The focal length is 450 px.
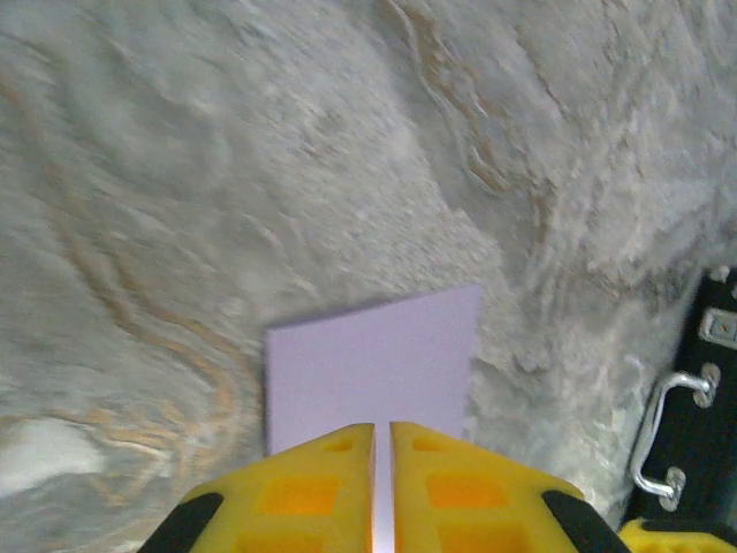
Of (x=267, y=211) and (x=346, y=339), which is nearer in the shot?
(x=267, y=211)

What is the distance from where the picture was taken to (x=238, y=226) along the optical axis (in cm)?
11.9

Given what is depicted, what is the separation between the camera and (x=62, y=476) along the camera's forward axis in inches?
4.17

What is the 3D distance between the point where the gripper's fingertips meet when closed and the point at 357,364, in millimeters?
65

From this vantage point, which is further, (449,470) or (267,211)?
(267,211)

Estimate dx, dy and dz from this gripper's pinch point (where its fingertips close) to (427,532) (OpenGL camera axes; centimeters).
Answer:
(0.5, 0.4, 3.8)

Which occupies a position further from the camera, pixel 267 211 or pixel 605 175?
pixel 605 175

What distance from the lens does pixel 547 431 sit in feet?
0.883

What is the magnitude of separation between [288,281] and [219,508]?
3.08 inches

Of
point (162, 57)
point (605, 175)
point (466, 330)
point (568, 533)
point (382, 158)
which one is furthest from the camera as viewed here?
point (605, 175)

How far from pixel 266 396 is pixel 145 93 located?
0.088 m

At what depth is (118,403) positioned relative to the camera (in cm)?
11.0

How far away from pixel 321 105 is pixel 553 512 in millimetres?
111

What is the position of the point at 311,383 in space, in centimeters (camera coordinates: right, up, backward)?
(-2.0, -3.4, -14.7)

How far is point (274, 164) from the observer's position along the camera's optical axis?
0.121m

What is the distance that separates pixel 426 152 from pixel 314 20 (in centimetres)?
5.5

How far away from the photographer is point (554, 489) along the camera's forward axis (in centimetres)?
6.3

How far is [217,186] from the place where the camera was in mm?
113

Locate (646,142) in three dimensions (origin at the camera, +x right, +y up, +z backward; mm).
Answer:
(159, 79, -262)

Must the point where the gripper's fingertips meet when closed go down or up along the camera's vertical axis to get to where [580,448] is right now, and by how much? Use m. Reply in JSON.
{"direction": "down", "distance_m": 0.083}

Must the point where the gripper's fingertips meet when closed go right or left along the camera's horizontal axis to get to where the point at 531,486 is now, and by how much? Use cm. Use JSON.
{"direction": "right", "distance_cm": 2.1}

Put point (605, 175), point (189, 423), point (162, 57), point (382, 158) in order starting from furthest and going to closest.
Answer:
point (605, 175), point (382, 158), point (189, 423), point (162, 57)

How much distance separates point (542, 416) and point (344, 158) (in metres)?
0.201

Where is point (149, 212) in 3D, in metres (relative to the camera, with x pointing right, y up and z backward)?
(-0.052, 0.015, -0.105)

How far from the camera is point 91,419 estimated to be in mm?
107

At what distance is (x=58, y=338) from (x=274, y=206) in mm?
59

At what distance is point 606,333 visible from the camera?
0.948ft
